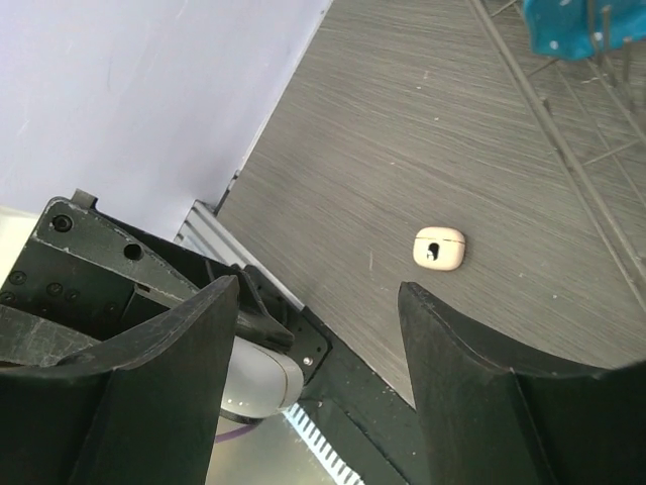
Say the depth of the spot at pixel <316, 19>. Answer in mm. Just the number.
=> 704
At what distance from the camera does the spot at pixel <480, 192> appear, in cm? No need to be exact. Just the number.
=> 42
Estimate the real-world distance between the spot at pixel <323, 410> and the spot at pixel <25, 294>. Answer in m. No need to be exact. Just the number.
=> 0.37
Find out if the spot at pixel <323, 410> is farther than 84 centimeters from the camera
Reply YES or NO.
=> NO
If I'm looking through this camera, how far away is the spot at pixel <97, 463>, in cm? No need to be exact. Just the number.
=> 6
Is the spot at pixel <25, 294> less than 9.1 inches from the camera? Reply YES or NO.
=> YES
